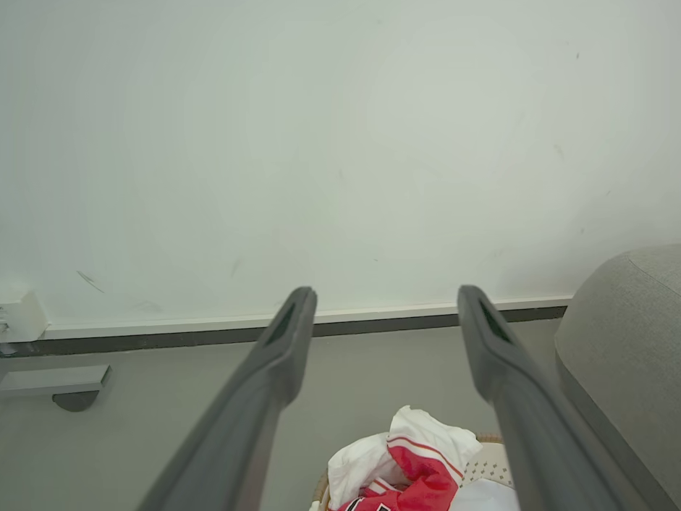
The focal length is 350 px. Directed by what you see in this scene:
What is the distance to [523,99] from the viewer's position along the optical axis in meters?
0.612

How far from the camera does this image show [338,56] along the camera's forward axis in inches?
22.10

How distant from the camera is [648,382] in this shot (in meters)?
0.435

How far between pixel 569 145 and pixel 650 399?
0.480m

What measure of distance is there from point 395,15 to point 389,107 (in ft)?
0.431

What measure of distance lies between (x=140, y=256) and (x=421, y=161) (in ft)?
1.812

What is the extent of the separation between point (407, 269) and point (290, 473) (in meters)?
0.444

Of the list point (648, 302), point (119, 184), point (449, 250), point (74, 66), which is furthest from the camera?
point (449, 250)

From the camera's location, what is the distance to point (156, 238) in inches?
26.71

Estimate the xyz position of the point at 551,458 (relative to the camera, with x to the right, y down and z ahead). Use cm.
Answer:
(3.6, 3.5, 5.5)

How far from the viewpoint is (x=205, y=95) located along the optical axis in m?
0.573

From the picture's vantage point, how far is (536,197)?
2.327 ft

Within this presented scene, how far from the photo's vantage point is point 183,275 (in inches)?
28.37

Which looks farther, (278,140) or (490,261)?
(490,261)

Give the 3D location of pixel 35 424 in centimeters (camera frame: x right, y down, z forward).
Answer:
(-52.6, 29.2, 62.8)

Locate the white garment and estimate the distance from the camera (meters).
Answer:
[432, 431], 0.428 meters

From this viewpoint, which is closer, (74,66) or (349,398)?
(74,66)

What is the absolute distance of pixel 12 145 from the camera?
0.582 meters
